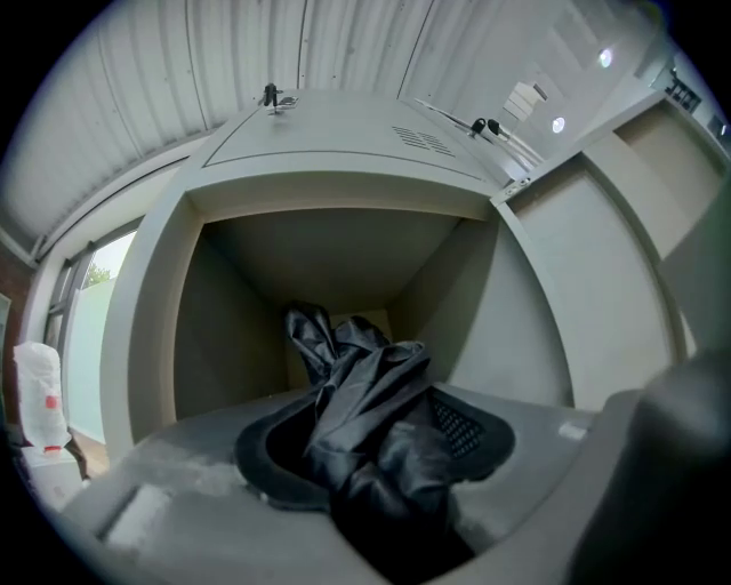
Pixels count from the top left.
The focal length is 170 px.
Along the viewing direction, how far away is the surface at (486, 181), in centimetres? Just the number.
14.2
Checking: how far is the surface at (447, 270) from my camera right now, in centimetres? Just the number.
22.9
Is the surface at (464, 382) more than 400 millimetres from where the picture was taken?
no
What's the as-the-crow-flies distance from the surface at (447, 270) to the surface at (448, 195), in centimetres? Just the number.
12.6
